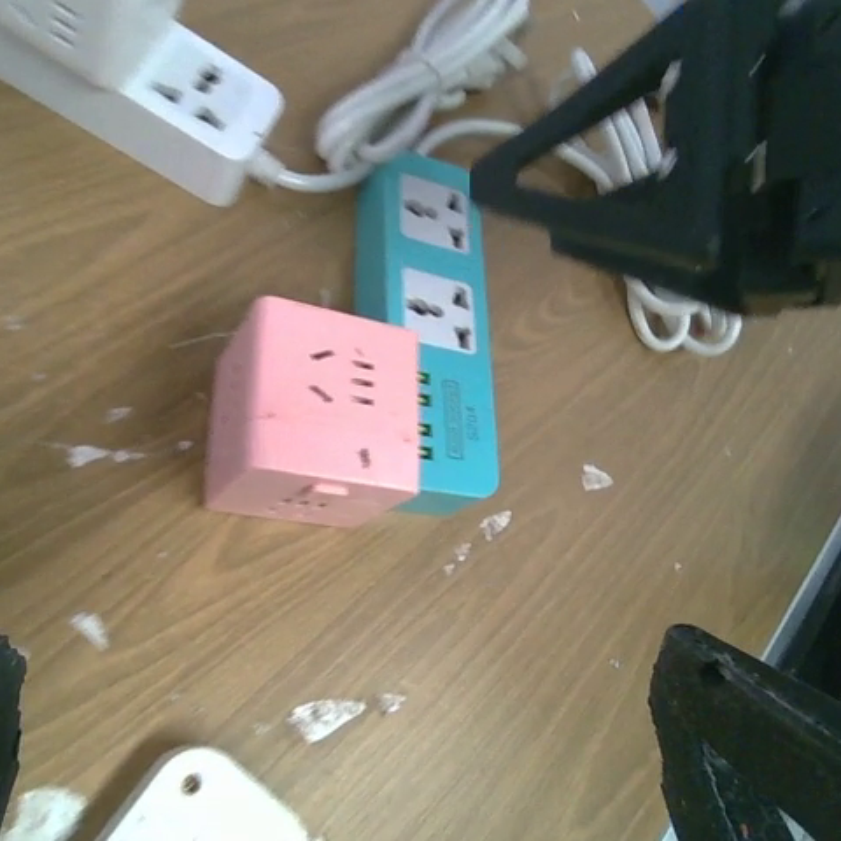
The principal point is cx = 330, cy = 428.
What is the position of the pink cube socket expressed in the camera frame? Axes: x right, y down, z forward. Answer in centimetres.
(-0.4, -1.2, 21.6)
